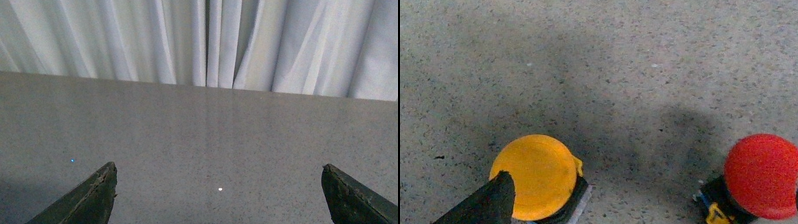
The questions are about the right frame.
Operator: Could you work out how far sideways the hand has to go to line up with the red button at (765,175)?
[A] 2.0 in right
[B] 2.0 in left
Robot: A
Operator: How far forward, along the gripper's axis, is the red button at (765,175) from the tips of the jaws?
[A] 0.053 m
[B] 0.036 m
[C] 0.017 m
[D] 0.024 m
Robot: B
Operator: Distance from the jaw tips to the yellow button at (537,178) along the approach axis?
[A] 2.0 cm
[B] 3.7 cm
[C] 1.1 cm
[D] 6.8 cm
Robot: B
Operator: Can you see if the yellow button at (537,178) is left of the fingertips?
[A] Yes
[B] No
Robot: A
